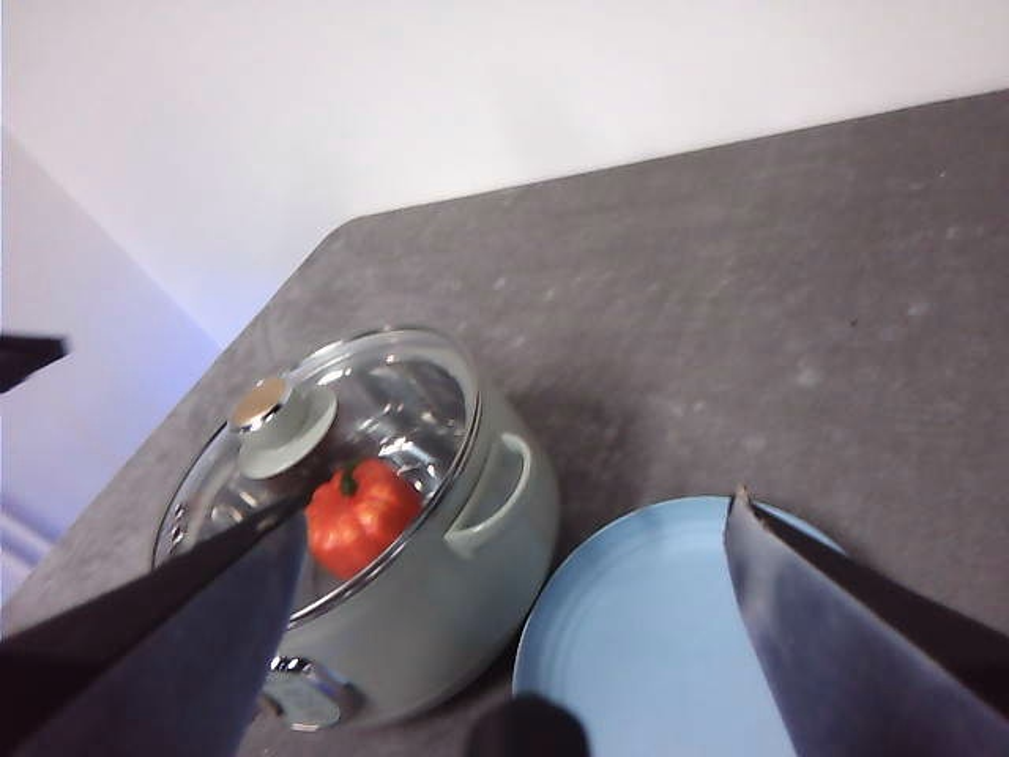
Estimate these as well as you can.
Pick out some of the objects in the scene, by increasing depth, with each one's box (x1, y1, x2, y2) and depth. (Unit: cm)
1. red pepper: [306, 457, 421, 579], 44.8 cm
2. glass pot lid: [153, 328, 479, 620], 52.5 cm

